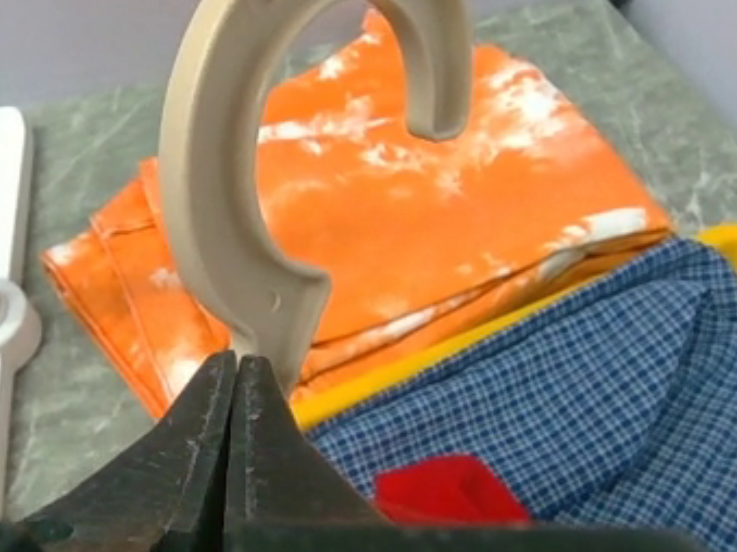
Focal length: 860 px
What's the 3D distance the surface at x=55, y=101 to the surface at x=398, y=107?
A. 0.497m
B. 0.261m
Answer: B
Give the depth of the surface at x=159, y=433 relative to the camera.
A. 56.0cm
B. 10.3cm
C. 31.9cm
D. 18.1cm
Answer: B
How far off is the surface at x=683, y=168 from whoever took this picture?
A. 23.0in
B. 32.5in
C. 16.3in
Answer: A
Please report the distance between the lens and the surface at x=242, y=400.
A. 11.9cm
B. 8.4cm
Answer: A
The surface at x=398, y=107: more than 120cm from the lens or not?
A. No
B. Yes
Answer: A
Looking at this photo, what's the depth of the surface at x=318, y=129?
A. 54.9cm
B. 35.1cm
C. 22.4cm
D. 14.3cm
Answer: A
